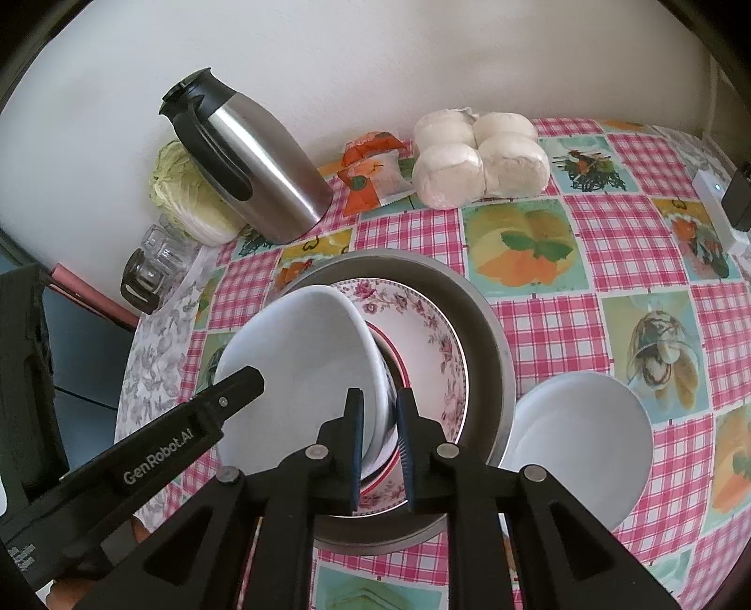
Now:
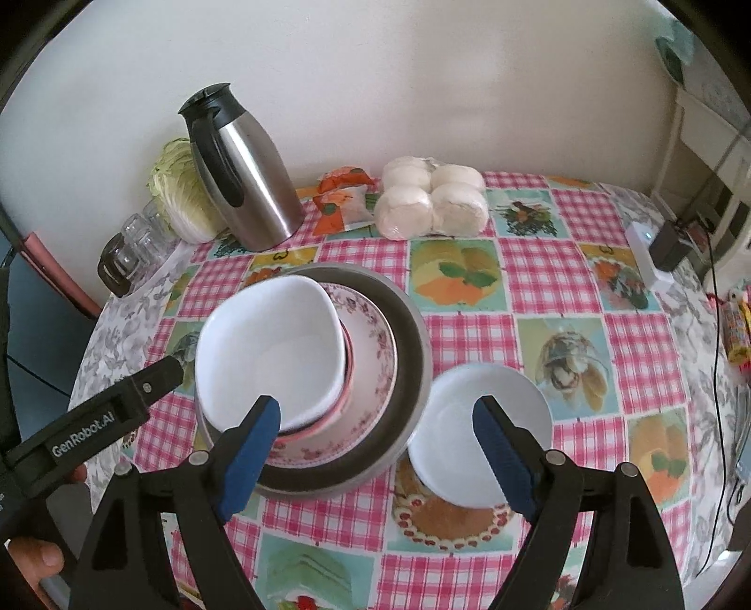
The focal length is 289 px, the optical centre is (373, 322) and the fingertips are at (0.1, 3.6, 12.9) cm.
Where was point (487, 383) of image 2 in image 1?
[578, 396]
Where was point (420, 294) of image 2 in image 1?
[484, 275]
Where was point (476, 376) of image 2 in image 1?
[564, 389]
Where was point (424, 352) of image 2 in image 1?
[503, 364]
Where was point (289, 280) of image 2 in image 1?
[309, 293]
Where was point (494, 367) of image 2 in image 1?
[583, 375]
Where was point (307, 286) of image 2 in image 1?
[330, 300]
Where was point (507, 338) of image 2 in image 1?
[593, 325]
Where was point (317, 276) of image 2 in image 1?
[354, 270]
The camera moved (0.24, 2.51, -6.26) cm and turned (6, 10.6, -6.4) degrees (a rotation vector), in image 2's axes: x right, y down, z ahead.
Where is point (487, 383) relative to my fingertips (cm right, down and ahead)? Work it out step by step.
Match in image 1: (578, 396)
Lens distortion: too large to triangulate
Depth ~ 22.2 cm
Right of the camera ~ 9.4 cm
Down from the camera ~ 5.1 cm
From the fingertips = (right, down, depth) - fingertips = (9.4, 5.1, 22.2) - (0.1, 3.6, 12.9) = (9.3, 1.5, 9.3) cm
Between the fingers? no
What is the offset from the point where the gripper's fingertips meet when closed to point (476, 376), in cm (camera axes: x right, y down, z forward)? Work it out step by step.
Match in image 1: (564, 389)
Lens distortion: too large to triangulate
Depth ~ 22.3 cm
Right of the camera ~ 8.4 cm
Down from the camera ~ 4.4 cm
From the fingertips = (right, down, depth) - fingertips = (8.4, 4.4, 22.3) - (0.1, 3.6, 12.9) = (8.3, 0.8, 9.4) cm
Between the fingers? no
